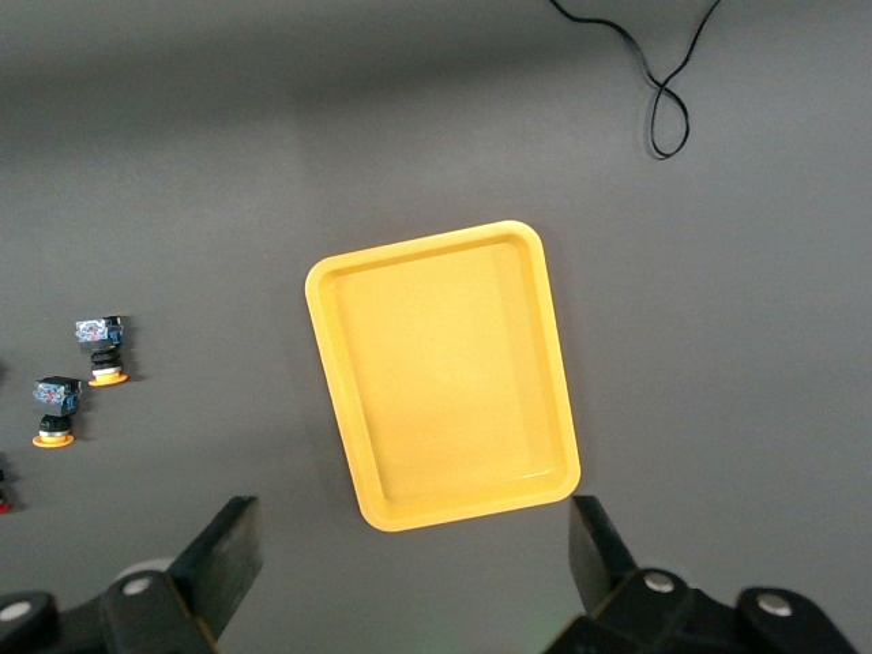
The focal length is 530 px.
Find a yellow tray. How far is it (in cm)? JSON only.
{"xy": [443, 375], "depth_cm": 62.4}
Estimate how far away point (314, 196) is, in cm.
59.5
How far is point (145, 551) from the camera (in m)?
0.675
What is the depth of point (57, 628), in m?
0.098
